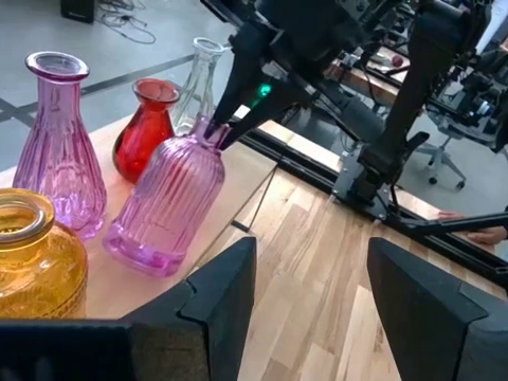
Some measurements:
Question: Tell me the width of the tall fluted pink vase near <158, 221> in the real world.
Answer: 2.3 inches

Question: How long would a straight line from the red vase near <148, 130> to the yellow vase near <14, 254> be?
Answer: 8.2 inches

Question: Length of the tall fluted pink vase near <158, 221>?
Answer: 4.8 inches

